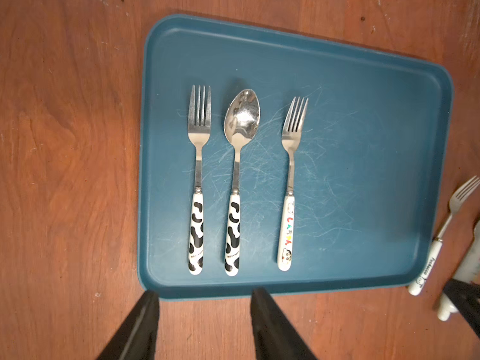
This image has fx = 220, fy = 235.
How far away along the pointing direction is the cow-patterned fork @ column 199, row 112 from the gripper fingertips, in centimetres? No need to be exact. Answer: approximately 16 centimetres
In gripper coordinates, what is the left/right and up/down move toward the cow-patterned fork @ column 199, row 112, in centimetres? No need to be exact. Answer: left 1 centimetre, up 4 centimetres
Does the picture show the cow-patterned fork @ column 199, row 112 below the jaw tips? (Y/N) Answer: N
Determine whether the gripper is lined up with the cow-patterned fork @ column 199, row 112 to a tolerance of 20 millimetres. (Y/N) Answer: N
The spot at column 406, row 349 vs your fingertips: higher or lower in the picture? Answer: lower
